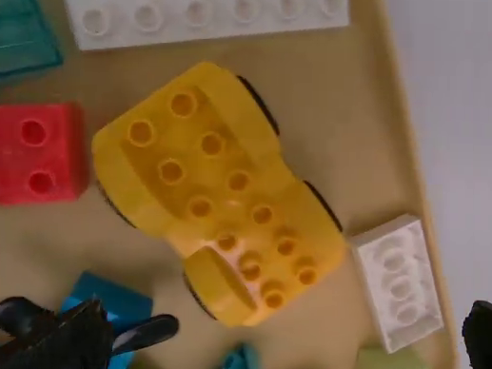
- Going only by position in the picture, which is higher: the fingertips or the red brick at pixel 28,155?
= the red brick at pixel 28,155
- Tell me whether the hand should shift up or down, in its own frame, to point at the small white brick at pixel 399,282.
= down
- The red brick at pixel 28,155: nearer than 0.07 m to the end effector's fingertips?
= nope
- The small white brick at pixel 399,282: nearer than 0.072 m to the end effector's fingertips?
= nope
